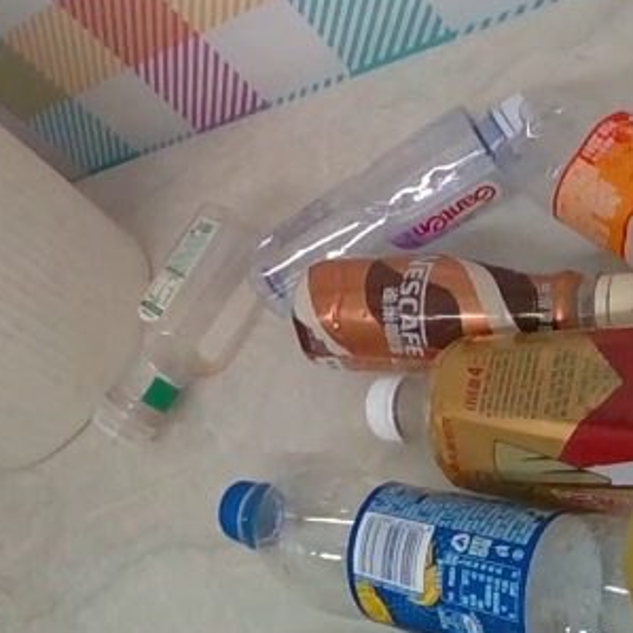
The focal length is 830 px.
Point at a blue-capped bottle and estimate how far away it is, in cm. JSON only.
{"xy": [494, 576], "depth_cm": 28.7}
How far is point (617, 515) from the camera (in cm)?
29.1
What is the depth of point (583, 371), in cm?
30.1
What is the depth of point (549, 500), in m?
0.314
